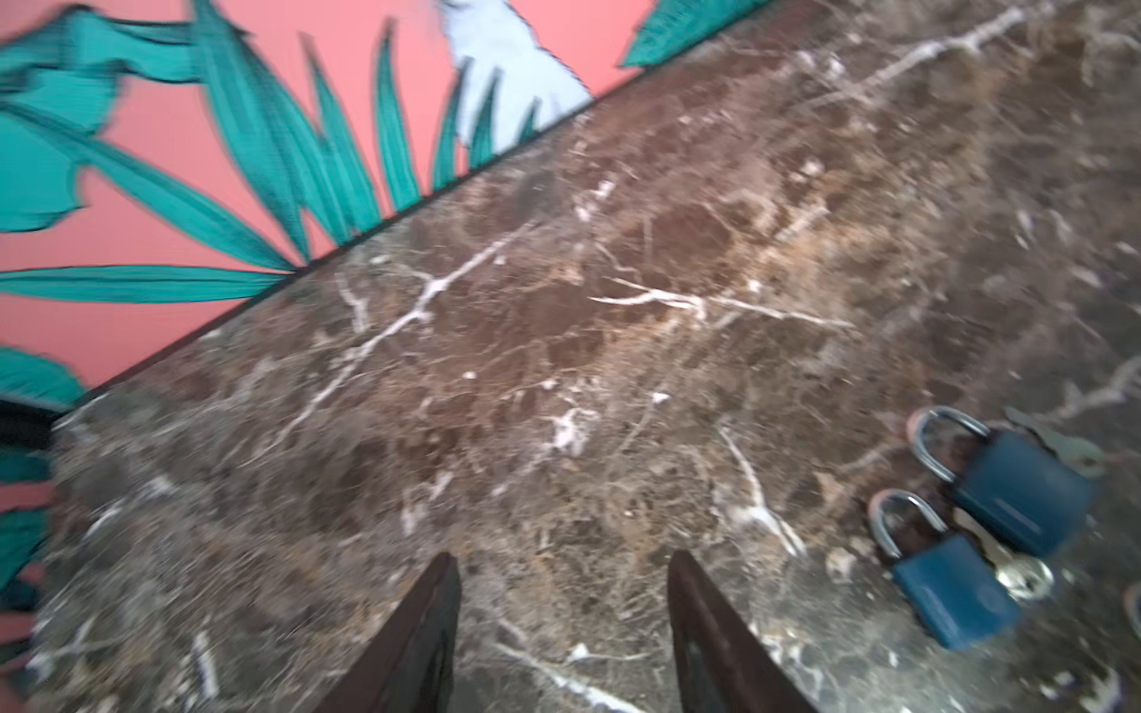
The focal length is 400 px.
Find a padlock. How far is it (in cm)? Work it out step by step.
Pixel: (945, 577)
Opposite edges: (902, 588), (969, 542)
Size in the image = √((969 - 902)² + (588 - 542)²) = 81 px
True size ≈ 3.8 cm
Distance from the camera = focal length · true size / size in the image = 400 · 3.8 / 81 = 18.8 cm
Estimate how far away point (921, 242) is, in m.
0.267
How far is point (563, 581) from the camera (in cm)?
23.2
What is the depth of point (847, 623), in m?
0.199
